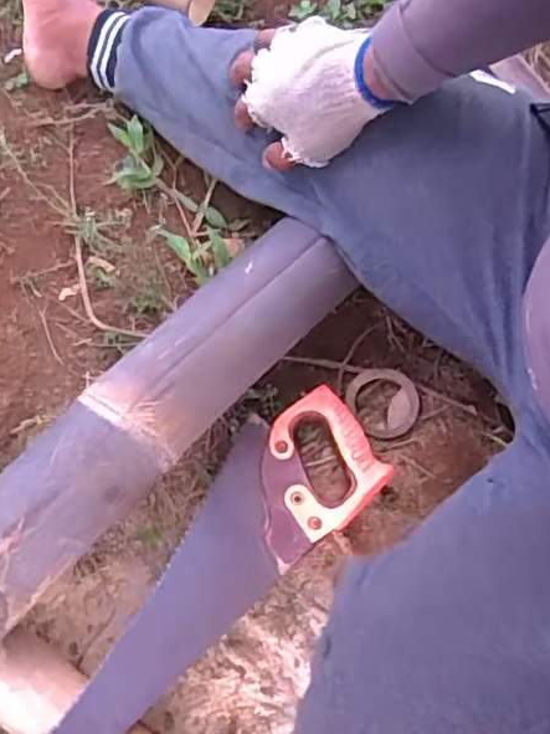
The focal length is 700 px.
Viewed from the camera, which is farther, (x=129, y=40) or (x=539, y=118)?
(x=129, y=40)

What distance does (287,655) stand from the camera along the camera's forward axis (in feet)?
2.127

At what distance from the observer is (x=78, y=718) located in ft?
1.844

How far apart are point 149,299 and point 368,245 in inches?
10.04

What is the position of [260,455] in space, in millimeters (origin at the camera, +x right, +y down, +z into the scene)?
(-15, 83, 669)

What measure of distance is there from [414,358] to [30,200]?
45.9 centimetres

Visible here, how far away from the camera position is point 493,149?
0.563 m

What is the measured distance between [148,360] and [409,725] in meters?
0.390

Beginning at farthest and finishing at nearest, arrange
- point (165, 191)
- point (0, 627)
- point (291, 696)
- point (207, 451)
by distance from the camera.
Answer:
point (165, 191) → point (207, 451) → point (291, 696) → point (0, 627)

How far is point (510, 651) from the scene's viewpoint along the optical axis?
28.3cm

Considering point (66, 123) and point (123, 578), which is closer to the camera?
point (123, 578)

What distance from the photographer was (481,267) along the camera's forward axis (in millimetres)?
558

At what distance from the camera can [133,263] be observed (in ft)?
2.463

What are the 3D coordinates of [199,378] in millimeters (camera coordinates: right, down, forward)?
(-66, 9, 602)

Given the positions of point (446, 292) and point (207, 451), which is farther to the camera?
point (207, 451)

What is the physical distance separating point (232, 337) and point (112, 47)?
0.397 m

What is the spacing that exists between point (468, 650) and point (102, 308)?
554 mm

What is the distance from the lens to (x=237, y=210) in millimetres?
778

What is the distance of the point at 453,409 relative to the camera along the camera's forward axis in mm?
711

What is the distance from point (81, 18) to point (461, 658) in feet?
2.492

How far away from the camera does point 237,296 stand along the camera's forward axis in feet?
2.052

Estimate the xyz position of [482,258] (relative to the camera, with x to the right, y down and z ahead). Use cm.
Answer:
(15.9, -8.4, 55.8)

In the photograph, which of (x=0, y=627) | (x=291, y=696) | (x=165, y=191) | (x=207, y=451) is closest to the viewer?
(x=0, y=627)
